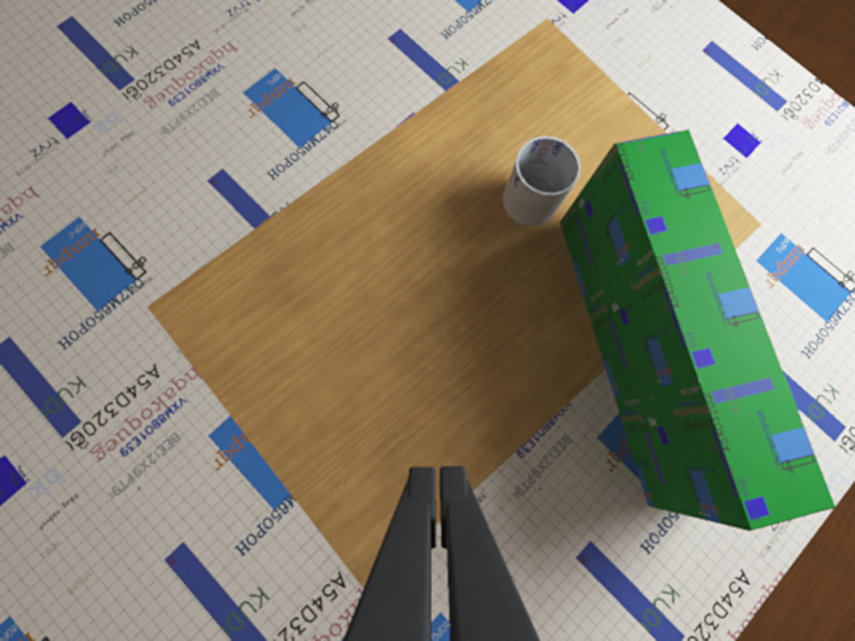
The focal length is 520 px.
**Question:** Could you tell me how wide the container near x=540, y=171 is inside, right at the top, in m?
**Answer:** 0.044 m

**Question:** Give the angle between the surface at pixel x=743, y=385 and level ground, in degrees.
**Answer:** 0 degrees

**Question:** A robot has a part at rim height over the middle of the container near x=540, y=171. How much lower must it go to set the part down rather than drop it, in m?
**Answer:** 0.054 m

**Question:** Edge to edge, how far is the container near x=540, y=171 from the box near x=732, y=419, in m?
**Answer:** 0.006 m

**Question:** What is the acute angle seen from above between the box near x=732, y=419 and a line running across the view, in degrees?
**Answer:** 77 degrees

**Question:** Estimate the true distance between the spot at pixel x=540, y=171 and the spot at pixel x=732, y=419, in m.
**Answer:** 0.241 m

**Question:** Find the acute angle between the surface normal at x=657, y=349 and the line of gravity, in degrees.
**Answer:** 90 degrees

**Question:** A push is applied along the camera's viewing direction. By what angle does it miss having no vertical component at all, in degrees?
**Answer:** 76 degrees

